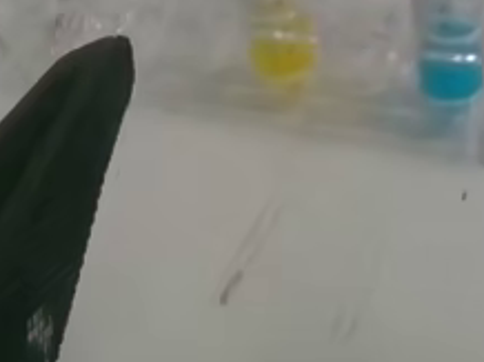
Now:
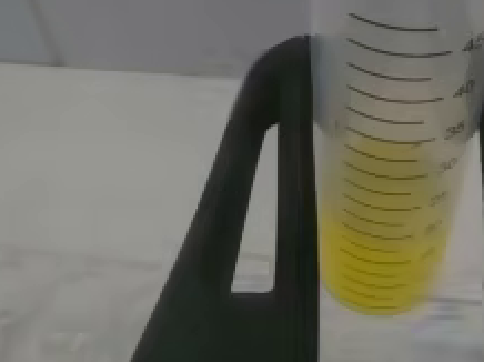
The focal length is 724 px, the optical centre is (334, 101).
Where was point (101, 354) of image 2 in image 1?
[168, 12]
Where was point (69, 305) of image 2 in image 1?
out of view
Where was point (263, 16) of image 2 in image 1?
out of view
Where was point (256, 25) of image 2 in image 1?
out of view
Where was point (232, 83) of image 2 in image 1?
out of view
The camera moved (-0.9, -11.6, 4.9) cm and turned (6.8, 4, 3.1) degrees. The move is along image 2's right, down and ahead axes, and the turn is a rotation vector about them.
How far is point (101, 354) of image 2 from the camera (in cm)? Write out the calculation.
Same point in image 1: (168, 12)
Lens distortion: small
With the camera's turn undone = (168, 12) rotated by (-6.8, -4, -3.1) degrees = (113, 108)
Parallax in y = 108 − 354 = -246 px
Pixels from centre = 108 − 101 = 7 px
Depth = (focal length × move down − pixels from centre × move ahead) / parallax = (724 × (-11.6) − 7 × 4.9) / (-246) = (-8398.4 − 34.3) / (-246) = -8432.7 / (-246) = 34.3 cm
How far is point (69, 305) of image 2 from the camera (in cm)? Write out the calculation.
Same point in image 1: out of view, so can't triangulate
Depth ≈ 35.9 cm
